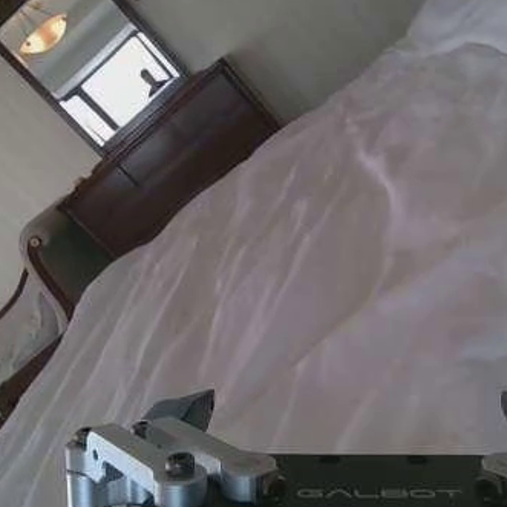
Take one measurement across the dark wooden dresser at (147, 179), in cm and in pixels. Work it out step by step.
Real span: about 109.6 cm
Edge pixels: (89, 232), (249, 89)
Span in pixels = sqrt((249 - 89)^2 + (232 - 89)^2) = 215 px
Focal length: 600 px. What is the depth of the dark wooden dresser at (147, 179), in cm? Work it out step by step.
Distance from the camera = focal length * real span / span in pixels = 600 * 109.6 / 215 = 305.9 cm
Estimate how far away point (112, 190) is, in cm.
301.3
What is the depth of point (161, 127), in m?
2.934
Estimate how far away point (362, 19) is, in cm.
327.5
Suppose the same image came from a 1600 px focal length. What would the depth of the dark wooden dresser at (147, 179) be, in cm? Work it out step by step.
Distance from the camera = focal length * real span / span in pixels = 1600 * 109.6 / 215 = 815.6 cm
